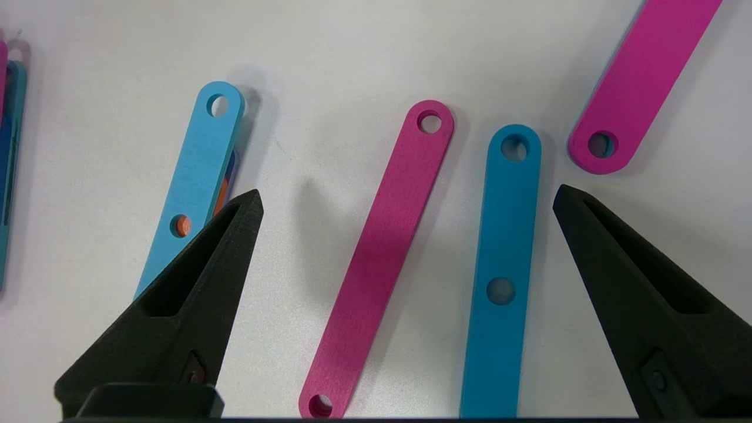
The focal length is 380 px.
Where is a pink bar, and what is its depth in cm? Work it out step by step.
Location: (419, 151)
Endpoints: (353, 252), (400, 270)
Span in pixels = sqrt((400 - 353)^2 + (270 - 252)^2) = 50 px
Real span ≈ 1.8 cm
Depth = focal length * real span / span in pixels = 380 * 1.8 / 50 = 13.7 cm
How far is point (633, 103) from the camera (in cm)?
12.3
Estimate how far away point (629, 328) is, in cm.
8.7
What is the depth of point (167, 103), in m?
0.169
